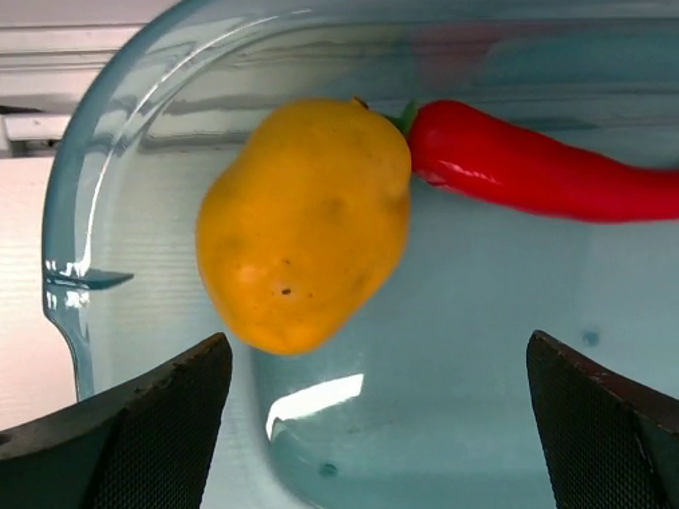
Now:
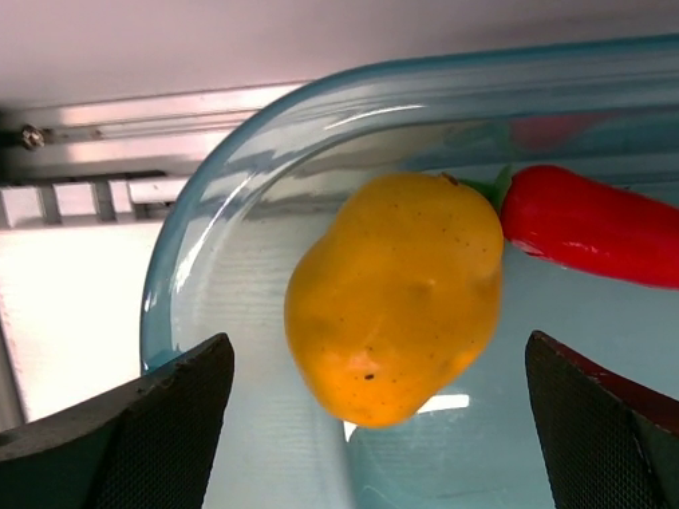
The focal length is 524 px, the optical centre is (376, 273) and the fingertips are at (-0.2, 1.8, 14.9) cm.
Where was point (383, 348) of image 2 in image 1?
[300, 262]
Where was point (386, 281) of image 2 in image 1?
[303, 195]
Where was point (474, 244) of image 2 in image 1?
[386, 161]
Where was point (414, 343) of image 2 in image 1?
[330, 257]
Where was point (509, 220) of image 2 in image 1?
[416, 149]
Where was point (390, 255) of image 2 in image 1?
[307, 168]
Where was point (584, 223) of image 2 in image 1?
[484, 154]
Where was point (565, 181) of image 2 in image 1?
[467, 115]
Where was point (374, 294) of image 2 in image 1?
[291, 207]
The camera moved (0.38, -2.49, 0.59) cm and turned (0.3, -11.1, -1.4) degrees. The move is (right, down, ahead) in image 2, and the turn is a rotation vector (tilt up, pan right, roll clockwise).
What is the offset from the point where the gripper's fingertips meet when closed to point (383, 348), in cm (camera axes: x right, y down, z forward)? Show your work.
Same point in image 1: (300, 262)
Lens distortion: small
With the camera's turn undone = (300, 262) rotated by (-0.3, 11.1, 1.4) degrees = (402, 264)
Disparity in y = 264 - 348 = -84 px
Pixels from centre = 264 - 273 = -9 px
Depth = (focal length · move down - pixels from centre · move ahead) / disparity = (524 · (-2.49) - (-9) · 0.59) / (-84) = (-1304.76 - (-5.31)) / (-84) = -1299.45 / (-84) = 15.5 cm
Right of the camera = (x - centre x) · depth / focal length = (383 - 376) · 15.5 / 524 = 0.2 cm
Down from the camera = (y - centre y) · depth / focal length = (348 - 273) · 15.5 / 524 = 2.2 cm
Offset = (right, down, depth) - fingertips = (0.2, 2.2, 15.5) - (-0.2, 1.8, 14.9) = (0.4, 0.4, 0.6) cm
Between the fingers? yes
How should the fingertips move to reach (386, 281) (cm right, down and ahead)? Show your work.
Same point in image 1: (303, 195)
Lens distortion: small
With the camera's turn undone = (303, 195) rotated by (-0.3, 11.1, 1.4) degrees = (407, 198)
Disparity in y = 198 - 281 = -83 px
Pixels from centre = 198 - 273 = -75 px
Depth = (focal length · move down - pixels from centre · move ahead) / disparity = (524 · (-2.49) - (-75) · 0.59) / (-83) = (-1304.76 - (-44.25)) / (-83) = -1260.51 / (-83) = 15.2 cm
Right of the camera = (x - centre x) · depth / focal length = (386 - 376) · 15.2 / 524 = 0.3 cm
Down from the camera = (y - centre y) · depth / focal length = (281 - 273) · 15.2 / 524 = 0.2 cm
Offset = (right, down, depth) - fingertips = (0.3, 0.2, 15.2) - (-0.2, 1.8, 14.9) = (0.5, -1.6, 0.3) cm
Between the fingers? maybe
